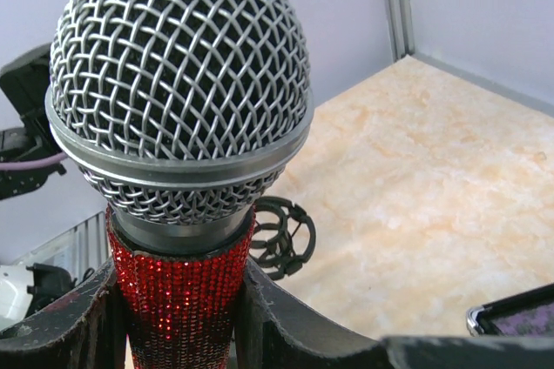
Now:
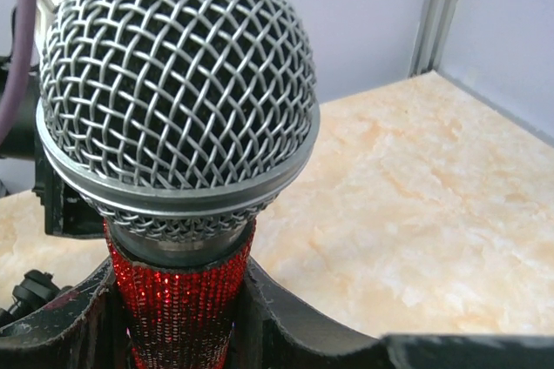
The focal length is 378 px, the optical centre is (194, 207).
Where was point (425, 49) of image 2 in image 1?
[398, 38]
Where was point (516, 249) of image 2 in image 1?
[466, 175]
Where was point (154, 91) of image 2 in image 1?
moved
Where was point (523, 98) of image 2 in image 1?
[476, 61]
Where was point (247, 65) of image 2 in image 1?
moved
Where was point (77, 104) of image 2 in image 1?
moved
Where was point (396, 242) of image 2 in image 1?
[383, 190]
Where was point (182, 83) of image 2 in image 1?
moved
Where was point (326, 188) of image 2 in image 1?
[331, 165]
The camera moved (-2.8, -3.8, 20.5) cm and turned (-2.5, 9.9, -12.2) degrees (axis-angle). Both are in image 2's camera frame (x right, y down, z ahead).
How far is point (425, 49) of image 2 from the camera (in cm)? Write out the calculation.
Match in image 1: (398, 38)
Lens distortion: small
Without the rotation = (398, 38) rotated by (2.5, -9.9, 12.2) degrees = (353, 70)
Disparity in x = 353 - 425 = -72 px
Pixels from centre = 353 - 194 = 159 px
Depth = (focal length * move right - pixels from centre * move ahead) / disparity = (378 * (-2.8) - 159 * 20.5) / (-72) = (-1058.4 - 3259.5) / (-72) = -4317.9 / (-72) = 60.0 cm
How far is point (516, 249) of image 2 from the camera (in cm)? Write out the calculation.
Match in image 1: (466, 175)
Lens distortion: small
Without the rotation = (466, 175) rotated by (2.5, -9.9, 12.2) degrees = (380, 209)
Disparity in x = 380 - 516 = -136 px
Pixels from centre = 380 - 194 = 186 px
Depth = (focal length * move right - pixels from centre * move ahead) / disparity = (378 * (-2.8) - 186 * 20.5) / (-136) = (-1058.4 - 3813) / (-136) = -4871.4 / (-136) = 35.8 cm
